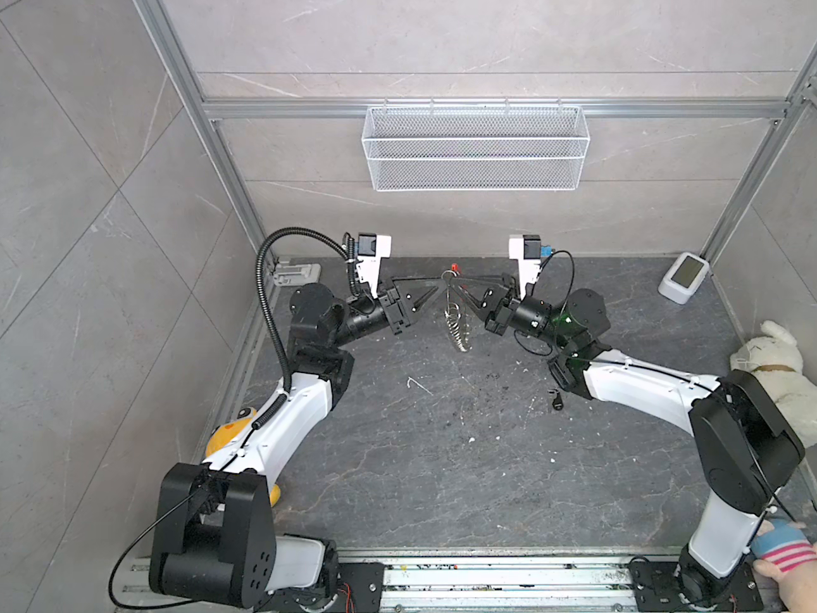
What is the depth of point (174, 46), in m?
0.835
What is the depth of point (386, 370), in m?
1.017
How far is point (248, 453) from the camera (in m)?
0.468
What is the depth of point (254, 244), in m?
1.198
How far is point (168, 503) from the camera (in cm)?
42.6
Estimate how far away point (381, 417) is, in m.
0.945
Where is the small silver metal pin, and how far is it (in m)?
(410, 379), 1.002 m
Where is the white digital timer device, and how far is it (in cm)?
(679, 283), 113.0 cm
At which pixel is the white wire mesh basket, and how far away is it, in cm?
(402, 153), 96.3 cm
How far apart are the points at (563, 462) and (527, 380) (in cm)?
18.7
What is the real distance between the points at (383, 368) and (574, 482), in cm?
45.9
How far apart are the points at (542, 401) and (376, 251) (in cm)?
51.1
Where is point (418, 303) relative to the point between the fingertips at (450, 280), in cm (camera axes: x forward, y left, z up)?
1.9, 5.1, -3.6
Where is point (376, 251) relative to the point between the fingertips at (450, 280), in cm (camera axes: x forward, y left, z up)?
-4.2, 10.4, 4.0
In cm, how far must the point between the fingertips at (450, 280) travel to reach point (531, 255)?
12.7
